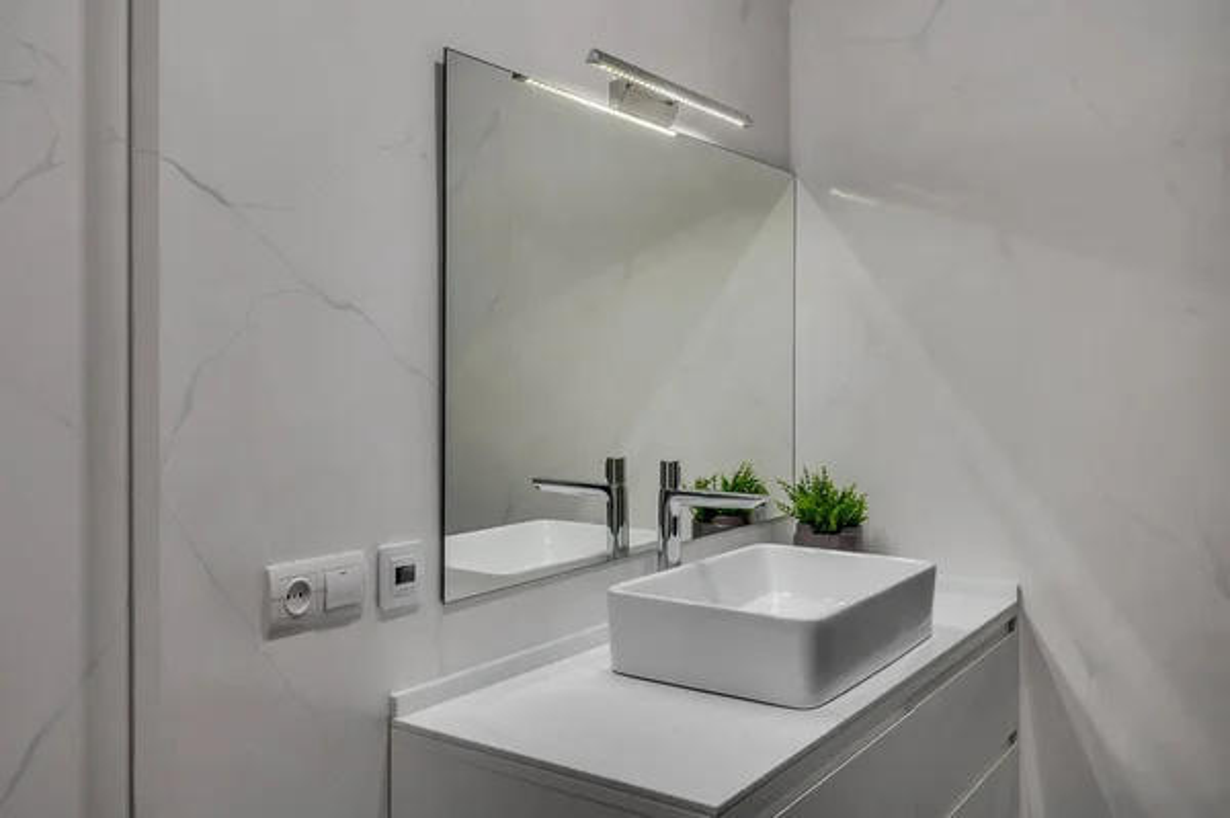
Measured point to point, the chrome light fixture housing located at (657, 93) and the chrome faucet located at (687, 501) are 0.62 m apart.
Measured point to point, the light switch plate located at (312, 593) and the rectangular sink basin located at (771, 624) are 0.58 m apart.
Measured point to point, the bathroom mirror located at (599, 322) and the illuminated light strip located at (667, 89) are 0.36 m apart.
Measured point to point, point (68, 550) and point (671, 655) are 0.79 m apart.
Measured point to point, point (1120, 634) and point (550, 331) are 1.04 m apart.
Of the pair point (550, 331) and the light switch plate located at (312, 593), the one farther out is point (550, 331).
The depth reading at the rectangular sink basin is 1.87 m.
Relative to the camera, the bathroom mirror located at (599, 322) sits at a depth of 2.20 m.
